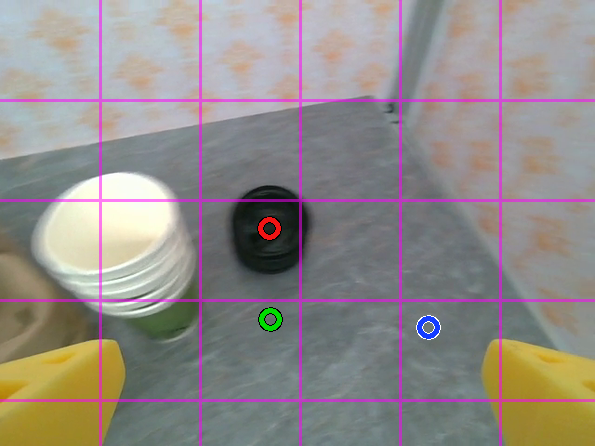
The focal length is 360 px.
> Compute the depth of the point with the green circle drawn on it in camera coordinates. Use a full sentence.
In camera coordinates, the point with the green circle drawn on it has a depth of 39.2 centimetres.
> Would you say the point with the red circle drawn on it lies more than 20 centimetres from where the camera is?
yes
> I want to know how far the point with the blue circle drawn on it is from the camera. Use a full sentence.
The point with the blue circle drawn on it sits 39.2 centimetres from the camera.
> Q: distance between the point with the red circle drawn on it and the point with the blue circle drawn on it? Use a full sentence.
The straight-line distance between the point with the red circle drawn on it and the point with the blue circle drawn on it is 20.5 centimetres.
